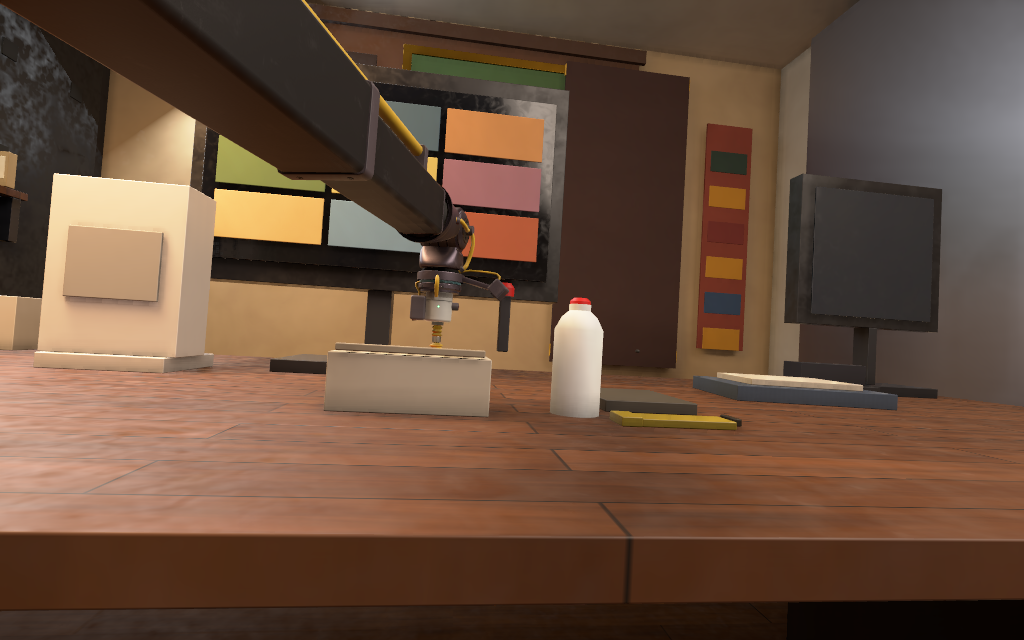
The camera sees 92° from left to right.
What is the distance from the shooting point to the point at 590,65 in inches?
116.97

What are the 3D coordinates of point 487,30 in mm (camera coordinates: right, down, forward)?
(-144, -1699, 2898)

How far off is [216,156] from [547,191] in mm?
809

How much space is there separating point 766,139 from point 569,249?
5.031 feet

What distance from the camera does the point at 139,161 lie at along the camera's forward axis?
8.862 ft

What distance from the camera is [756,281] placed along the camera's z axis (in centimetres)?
316.5

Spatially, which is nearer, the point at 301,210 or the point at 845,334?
the point at 301,210

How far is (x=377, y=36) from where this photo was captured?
284.8 cm

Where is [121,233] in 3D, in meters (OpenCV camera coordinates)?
(-0.773, -0.171, 0.978)

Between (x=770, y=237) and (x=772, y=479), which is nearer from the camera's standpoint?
(x=772, y=479)

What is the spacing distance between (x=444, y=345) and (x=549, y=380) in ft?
5.32

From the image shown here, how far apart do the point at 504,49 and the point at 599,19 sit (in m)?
0.57

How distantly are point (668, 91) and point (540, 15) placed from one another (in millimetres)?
891

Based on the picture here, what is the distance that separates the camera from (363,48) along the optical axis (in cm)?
283.6

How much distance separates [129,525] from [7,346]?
4.878ft

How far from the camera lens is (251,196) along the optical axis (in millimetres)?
1183

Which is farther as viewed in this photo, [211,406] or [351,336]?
[351,336]

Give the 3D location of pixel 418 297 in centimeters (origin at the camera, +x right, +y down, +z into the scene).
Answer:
(-13.8, -3.3, 72.7)

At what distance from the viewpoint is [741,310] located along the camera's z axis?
3.06m

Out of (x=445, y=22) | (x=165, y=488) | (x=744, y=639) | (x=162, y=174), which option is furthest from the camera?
(x=445, y=22)

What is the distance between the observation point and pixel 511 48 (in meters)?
2.95

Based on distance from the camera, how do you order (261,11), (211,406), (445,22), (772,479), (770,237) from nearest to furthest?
(261,11) → (772,479) → (211,406) → (445,22) → (770,237)

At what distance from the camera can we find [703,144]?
3140 millimetres
